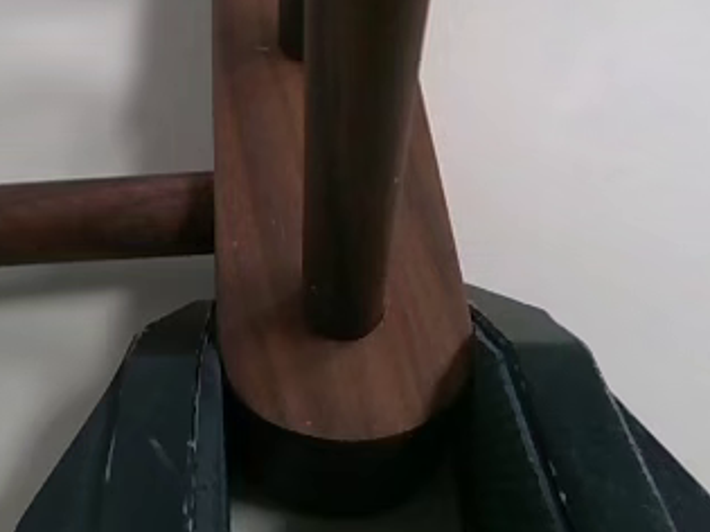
Compare pixel (143, 50) with pixel (508, 463): which one is closer to the camera? Answer in a sentence.
Of pixel (508, 463) and pixel (143, 50), the one nearer the lens is pixel (508, 463).
Compare pixel (86, 334) with pixel (183, 46): which one is closer to the camera? Answer in a sentence.
Of pixel (183, 46) and pixel (86, 334), the one nearer the lens is pixel (86, 334).
Compare pixel (86, 258) with pixel (12, 147): which one is closer to the camera? Answer in a sentence.
Of pixel (12, 147) and pixel (86, 258), the one nearer the lens is pixel (86, 258).
How far is pixel (183, 46) away from pixel (80, 43)? Answer in a sentence.
The distance from pixel (183, 46) to pixel (80, 43) is 1.7cm.
I'd like the distance from the camera to pixel (80, 43). Answer in a sentence.
The image puts pixel (80, 43) at a depth of 13.6cm.
distance pixel (143, 50) and pixel (508, 463)
Answer in a sentence.
The actual distance between pixel (143, 50) and pixel (508, 463) is close to 9.2cm.
Pixel (86, 258) to pixel (12, 147), how far? Answer in a sentence.
The distance from pixel (86, 258) to pixel (12, 147) is 3.4cm.
